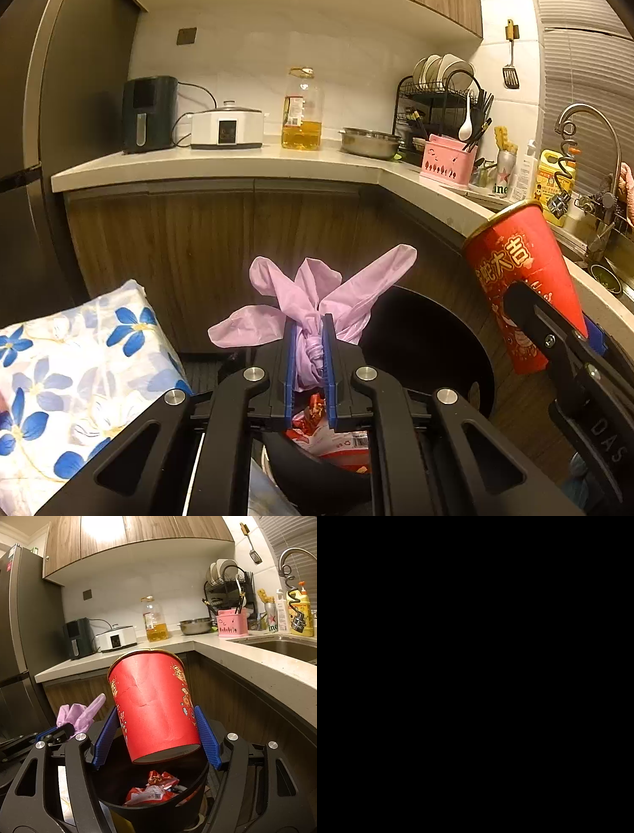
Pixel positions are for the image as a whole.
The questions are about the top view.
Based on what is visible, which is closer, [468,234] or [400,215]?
[468,234]

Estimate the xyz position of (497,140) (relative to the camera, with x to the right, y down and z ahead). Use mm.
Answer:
(665, -431, 722)

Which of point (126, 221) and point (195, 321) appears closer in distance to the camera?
point (126, 221)

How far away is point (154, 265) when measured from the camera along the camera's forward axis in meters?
0.669

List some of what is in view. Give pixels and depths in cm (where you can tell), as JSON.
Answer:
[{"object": "cup", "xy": [534, 246]}, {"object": "pale L-shaped counter", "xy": [235, 164], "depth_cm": 59.4}, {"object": "black trash bin", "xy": [312, 488]}, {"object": "oil bottle", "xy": [303, 111], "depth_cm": 87.5}, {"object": "air fryer", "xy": [149, 113], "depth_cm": 69.4}, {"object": "steel bowl", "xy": [371, 143], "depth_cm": 97.2}]

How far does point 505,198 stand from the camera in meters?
0.748

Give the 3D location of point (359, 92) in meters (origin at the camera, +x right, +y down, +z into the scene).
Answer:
(0.215, -0.800, 1.080)

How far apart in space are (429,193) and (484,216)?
14.9cm

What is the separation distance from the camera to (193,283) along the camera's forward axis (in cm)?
73.0

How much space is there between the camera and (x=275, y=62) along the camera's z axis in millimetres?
924

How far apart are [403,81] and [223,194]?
3.593 ft

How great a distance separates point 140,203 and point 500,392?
0.904 meters

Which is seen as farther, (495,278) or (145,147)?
(145,147)

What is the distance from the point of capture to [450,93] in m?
0.788

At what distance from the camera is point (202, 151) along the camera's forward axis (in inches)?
27.77

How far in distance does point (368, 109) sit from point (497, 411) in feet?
4.216

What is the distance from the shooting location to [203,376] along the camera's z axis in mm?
833

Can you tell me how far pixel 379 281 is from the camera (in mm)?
143
